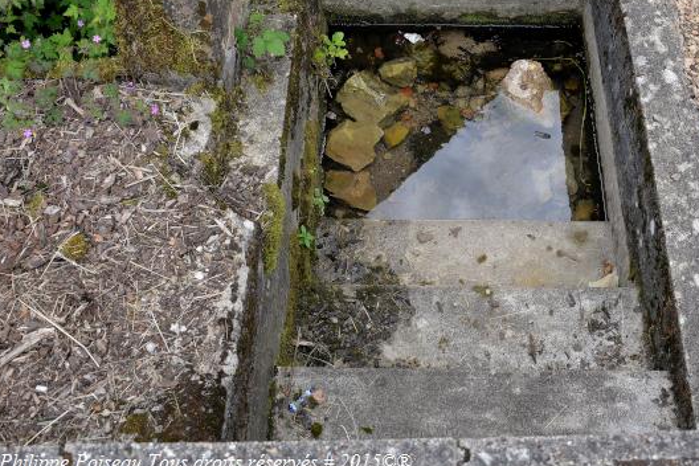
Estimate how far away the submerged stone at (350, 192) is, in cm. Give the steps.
Edge pixels: (324, 188), (374, 188)
Physical span ≈ 34.8 cm
Span in the image = 374 − 324 = 50 px
Focal length ≈ 670 px
Distance from the camera = focal length × physical span ÷ span in the image = 670 × 34.8 ÷ 50 = 466.3 cm
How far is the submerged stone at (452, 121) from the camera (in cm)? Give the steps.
Edge pixels: (440, 106), (455, 132)
Physical span ≈ 22.7 cm
Span in the image = √((455 − 440)² + (132 − 106)²) = 30 px
Distance from the camera = focal length × physical span ÷ span in the image = 670 × 22.7 ÷ 30 = 507.0 cm
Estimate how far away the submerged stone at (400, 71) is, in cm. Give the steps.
Edge pixels: (377, 72), (417, 72)
Physical span ≈ 30.2 cm
Span in the image = 417 − 377 = 40 px
Distance from the camera = focal length × physical span ÷ span in the image = 670 × 30.2 ÷ 40 = 505.9 cm
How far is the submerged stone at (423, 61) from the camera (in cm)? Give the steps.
Edge pixels: (425, 41), (425, 76)
Physical span ≈ 27.1 cm
Span in the image = 76 − 41 = 35 px
Distance from the camera = focal length × physical span ÷ span in the image = 670 × 27.1 ÷ 35 = 518.8 cm
